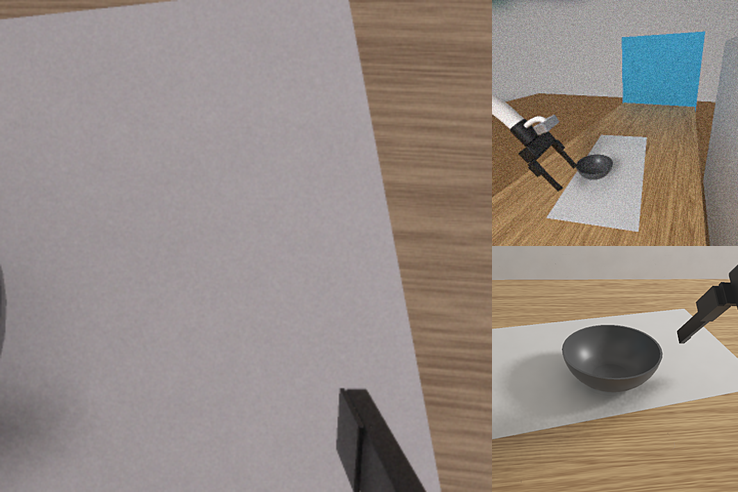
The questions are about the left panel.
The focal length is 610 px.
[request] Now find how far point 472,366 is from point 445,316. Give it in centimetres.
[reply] 2.1 cm.
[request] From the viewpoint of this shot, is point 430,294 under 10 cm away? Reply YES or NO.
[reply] NO.
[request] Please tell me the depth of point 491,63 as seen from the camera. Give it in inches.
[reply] 11.3 in.
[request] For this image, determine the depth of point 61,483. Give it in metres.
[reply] 0.220 m.
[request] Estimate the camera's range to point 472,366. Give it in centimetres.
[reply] 23.4 cm.
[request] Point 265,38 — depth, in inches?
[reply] 11.7 in.
